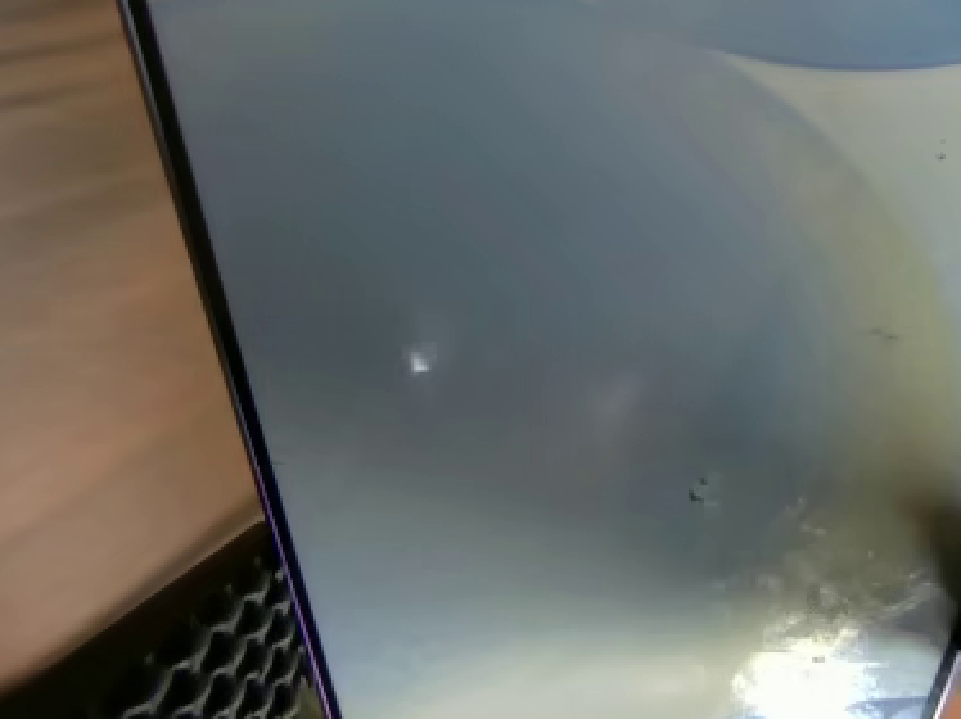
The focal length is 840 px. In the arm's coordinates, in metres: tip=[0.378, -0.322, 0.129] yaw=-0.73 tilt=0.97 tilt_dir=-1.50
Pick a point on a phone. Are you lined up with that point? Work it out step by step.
Phone: at (661, 93)
Going straight down, the gripper lands at: (595, 566)
Offset right in the picture ≈ 0.023 m
Offset up in the picture ≈ 0.050 m
Picture right, in the arm's axes = (cos(yaw), sin(yaw)) = (cos(-0.73), sin(-0.73)) = (0.745, -0.667)
Picture up, in the arm's axes = (-sin(yaw), cos(yaw)) = (0.667, 0.745)
Move = offset right · picture right + offset up · picture up = 0.023 · (0.745, -0.667) + 0.050 · (0.667, 0.745) = (0.050, 0.022) m
Target = tip + move = (0.378, -0.322) + (0.050, 0.022) = (0.428, -0.300) m
Distance to move = √(0.050² + 0.022²) = 0.055 m
Lined up (within 0.02 m)? 0.055 ≥ 0.02, so no
